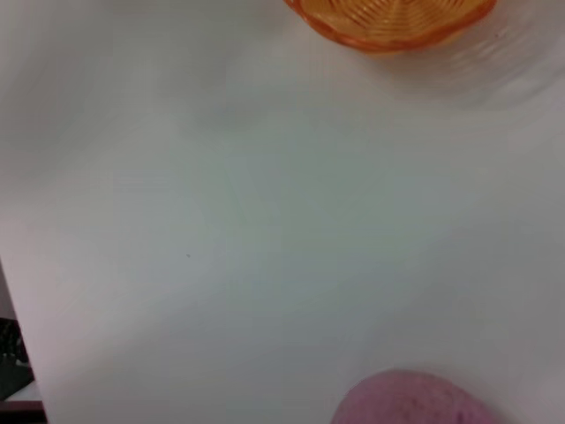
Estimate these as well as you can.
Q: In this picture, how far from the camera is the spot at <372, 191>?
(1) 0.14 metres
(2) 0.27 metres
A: 2
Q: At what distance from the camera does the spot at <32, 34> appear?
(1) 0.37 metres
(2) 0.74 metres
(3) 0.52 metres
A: 1
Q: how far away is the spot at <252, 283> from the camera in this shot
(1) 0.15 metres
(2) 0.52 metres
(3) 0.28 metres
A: 3
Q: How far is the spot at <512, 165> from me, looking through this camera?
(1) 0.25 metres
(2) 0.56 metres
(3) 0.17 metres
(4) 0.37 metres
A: 1
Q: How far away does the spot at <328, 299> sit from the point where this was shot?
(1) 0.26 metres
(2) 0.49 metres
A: 1
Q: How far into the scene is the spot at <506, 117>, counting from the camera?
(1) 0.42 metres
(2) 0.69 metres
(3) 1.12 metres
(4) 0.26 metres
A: 4
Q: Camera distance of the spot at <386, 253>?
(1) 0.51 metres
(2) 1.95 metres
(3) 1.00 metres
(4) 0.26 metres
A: 4
